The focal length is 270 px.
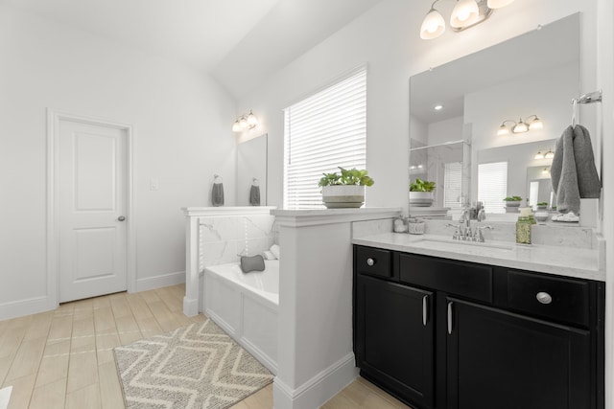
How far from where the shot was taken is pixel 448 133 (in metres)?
1.81

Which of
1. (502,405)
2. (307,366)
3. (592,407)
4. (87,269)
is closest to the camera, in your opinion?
(592,407)

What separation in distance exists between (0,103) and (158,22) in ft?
5.29

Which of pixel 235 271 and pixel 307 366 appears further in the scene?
pixel 235 271

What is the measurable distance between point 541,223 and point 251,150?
309 cm

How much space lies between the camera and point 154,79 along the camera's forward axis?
10.7 ft

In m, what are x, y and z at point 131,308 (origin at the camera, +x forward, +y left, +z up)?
(2.66, 1.74, -1.04)

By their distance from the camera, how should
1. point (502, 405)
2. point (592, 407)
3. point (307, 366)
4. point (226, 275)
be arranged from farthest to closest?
point (226, 275) > point (307, 366) > point (502, 405) > point (592, 407)

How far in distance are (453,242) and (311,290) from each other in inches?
34.7

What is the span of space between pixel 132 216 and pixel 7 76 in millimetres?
1631

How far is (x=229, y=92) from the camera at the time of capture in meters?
3.88

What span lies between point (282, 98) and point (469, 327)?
2.83 metres

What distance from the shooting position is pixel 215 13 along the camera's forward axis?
8.84 feet

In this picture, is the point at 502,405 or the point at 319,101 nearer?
the point at 502,405

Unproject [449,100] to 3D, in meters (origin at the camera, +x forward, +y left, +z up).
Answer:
(1.79, -0.96, 0.70)

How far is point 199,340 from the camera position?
204 centimetres

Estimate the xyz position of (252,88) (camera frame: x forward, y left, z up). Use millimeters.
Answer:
(3617, 734, 1571)

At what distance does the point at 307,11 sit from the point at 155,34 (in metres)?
1.76

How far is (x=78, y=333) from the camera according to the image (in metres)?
2.16

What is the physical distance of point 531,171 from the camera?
1.50 meters

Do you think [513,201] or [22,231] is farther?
[22,231]

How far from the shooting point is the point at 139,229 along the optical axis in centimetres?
316

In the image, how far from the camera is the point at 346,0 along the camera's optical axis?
7.20 feet
